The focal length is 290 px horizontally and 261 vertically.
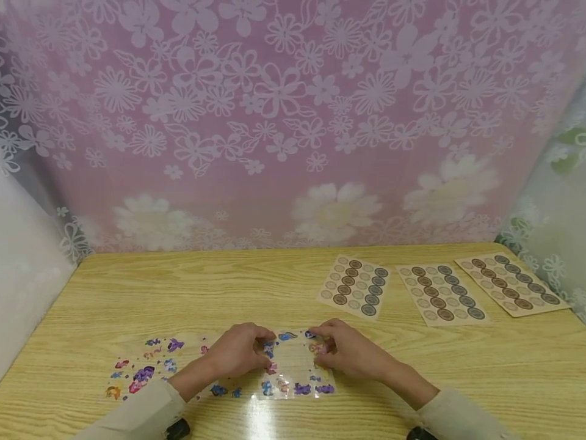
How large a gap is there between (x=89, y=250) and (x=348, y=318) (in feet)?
1.999

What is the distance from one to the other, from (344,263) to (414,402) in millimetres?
327

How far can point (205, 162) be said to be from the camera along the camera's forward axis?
0.515 metres

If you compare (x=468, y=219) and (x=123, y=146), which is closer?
(x=123, y=146)

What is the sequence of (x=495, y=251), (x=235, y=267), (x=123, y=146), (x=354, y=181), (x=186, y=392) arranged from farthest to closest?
1. (x=495, y=251)
2. (x=235, y=267)
3. (x=354, y=181)
4. (x=123, y=146)
5. (x=186, y=392)

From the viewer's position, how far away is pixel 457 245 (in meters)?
0.730

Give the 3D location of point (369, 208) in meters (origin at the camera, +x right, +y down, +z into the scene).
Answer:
(0.155, -0.027, 0.630)

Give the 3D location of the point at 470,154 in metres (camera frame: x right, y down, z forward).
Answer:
(0.314, -0.131, 0.573)

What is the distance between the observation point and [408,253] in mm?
704

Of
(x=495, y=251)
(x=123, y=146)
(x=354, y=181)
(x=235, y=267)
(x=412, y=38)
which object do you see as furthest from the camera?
(x=495, y=251)

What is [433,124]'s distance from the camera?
52.2 centimetres

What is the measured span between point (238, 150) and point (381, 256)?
0.410 m

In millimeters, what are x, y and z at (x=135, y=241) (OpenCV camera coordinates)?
(-367, 55, 645)

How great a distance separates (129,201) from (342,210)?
44.2cm

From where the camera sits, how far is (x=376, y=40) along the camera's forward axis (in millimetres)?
426

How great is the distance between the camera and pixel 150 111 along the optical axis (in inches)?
17.48

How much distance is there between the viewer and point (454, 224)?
2.286ft

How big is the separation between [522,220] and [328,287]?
0.460m

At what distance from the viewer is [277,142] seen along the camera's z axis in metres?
0.503

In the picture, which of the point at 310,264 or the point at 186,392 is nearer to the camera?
the point at 186,392

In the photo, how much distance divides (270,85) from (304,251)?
403mm

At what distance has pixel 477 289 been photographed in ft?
2.057

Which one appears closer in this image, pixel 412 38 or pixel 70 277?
pixel 412 38
